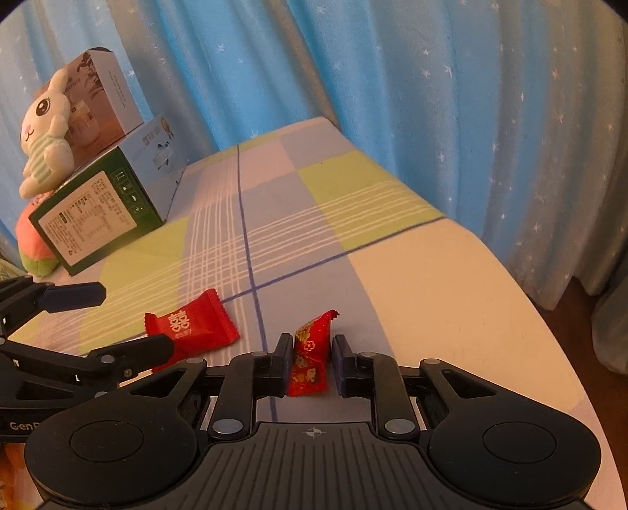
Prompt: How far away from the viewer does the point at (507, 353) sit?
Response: 13.8 cm

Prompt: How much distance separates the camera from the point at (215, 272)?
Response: 25.8 cm

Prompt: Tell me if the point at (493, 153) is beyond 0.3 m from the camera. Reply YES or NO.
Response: YES

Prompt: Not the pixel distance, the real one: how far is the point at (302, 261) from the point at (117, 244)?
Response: 29.6 cm

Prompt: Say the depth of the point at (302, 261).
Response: 23.7 cm

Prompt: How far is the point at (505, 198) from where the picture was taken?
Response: 69.3 cm

